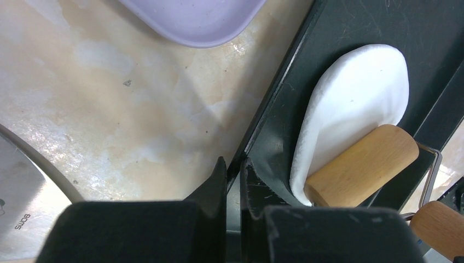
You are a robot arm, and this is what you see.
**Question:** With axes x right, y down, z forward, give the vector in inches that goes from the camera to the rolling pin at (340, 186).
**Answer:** 3.3, 1.7, 7.5

